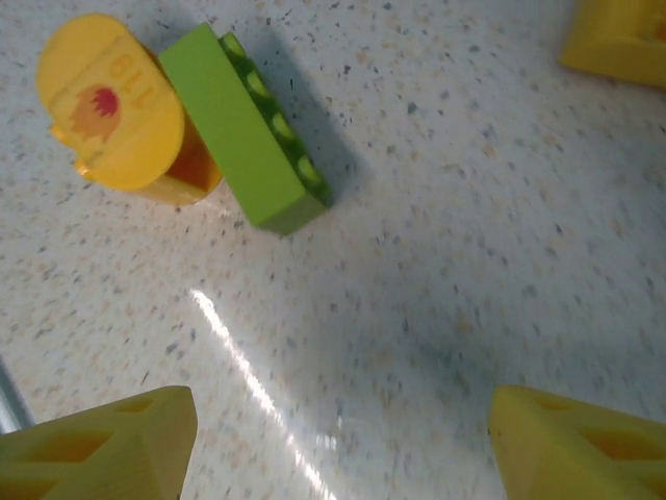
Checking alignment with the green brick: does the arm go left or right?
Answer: Left.
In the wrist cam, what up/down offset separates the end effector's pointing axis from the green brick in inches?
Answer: Up 2.0 inches.
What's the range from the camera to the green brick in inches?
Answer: 4.7 inches.
